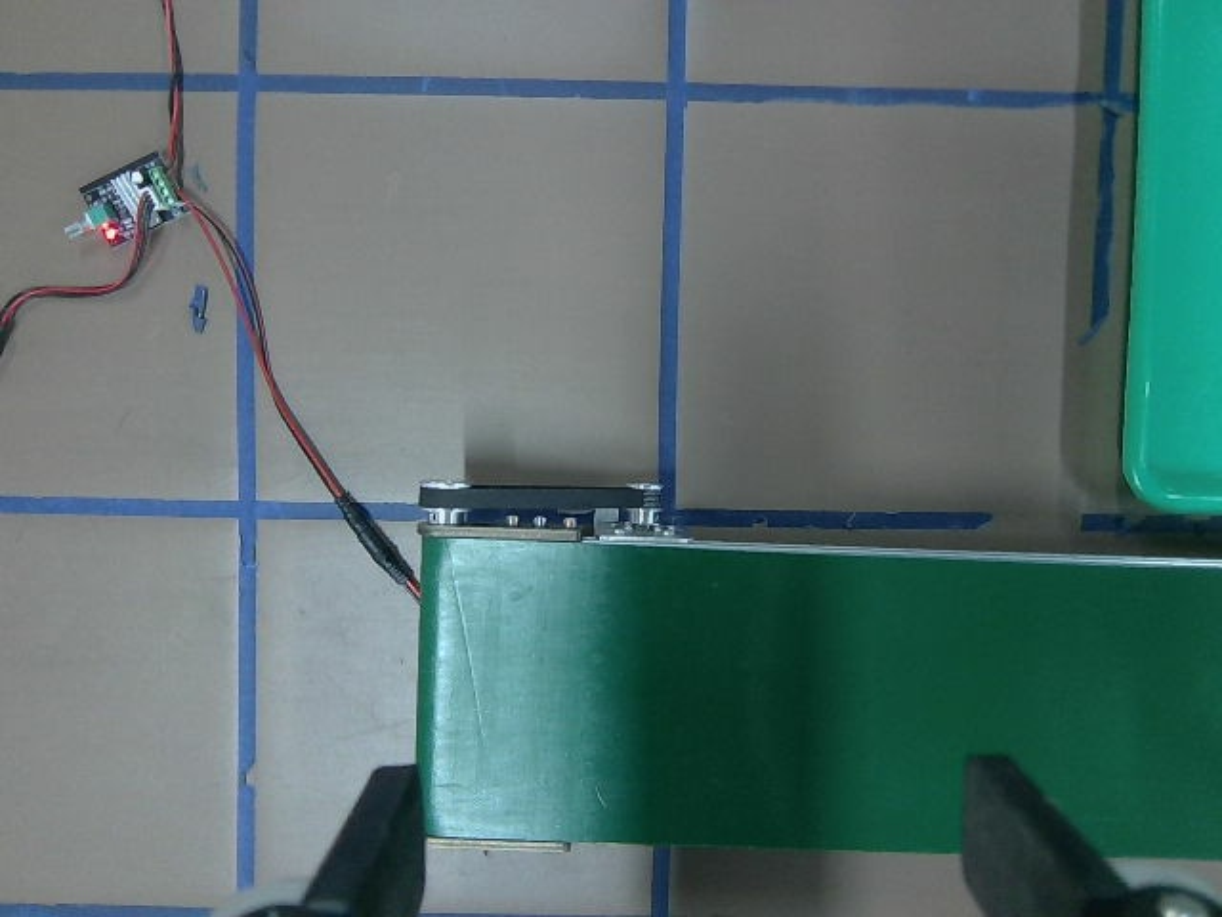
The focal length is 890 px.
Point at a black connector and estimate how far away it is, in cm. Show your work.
Location: (384, 553)
Endpoints: (340, 497), (409, 583)
Span in the image = √((409 - 340)² + (583 - 497)²) = 110 px
Physical span ≈ 6.3 cm
Distance from the camera = focal length × physical span / span in the image = 890 × 6.3 / 110 = 51.0 cm
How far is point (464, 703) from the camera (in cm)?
43.4
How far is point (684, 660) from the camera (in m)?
0.434
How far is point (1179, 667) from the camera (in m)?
0.436
